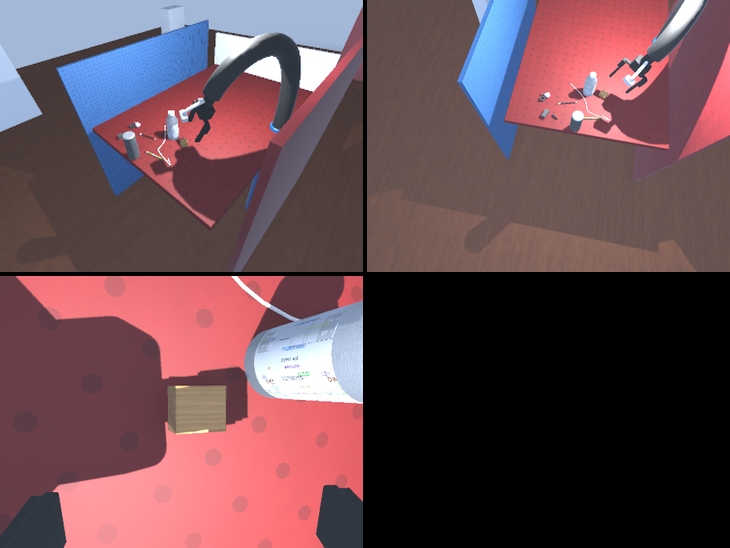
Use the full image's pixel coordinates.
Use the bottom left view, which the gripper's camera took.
Which way should you move, and how far in each direction, so you point directly at the bottle (metres)? Tell me briefly. -> 0.079 meters right and 0.057 meters up in the gripper frame.
I want to know how far the bottle is from the camera. Use metres. Tell me briefly. -> Close to 0.150 meters.
In the gripper's frame, what is the left/right and up/down move toward the block (metres)? Answer in a sentence. -> Jog 0.008 meters right and 0.013 meters up.
After going 0.2 meters forward, am I still short of the block? -> No
